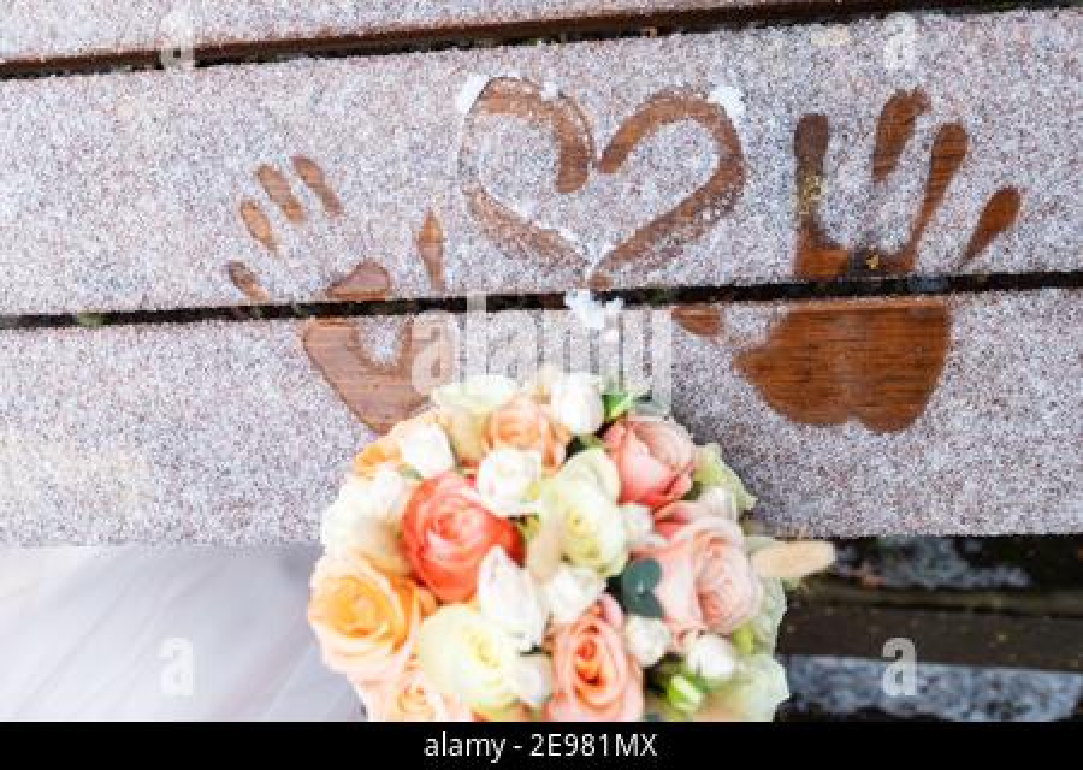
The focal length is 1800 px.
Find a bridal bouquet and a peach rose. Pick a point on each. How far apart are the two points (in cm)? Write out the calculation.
Bridal bouquet: pixel (549, 566), depth ≈ 89.1 cm
Peach rose: pixel (453, 535), depth ≈ 90.3 cm
Offset in the image plane ≈ 5.0 cm
Depth offset = 90.3 − 89.1 = 1.2 cm
Total distance = √(offset in the image plane² + depth offset²) = √(5.0² + 1.2²) = 5.1 cm
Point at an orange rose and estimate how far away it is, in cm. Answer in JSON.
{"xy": [364, 617], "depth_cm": 90.3}
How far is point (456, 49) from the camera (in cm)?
109.8
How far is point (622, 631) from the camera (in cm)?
89.5
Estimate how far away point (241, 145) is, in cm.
111.1
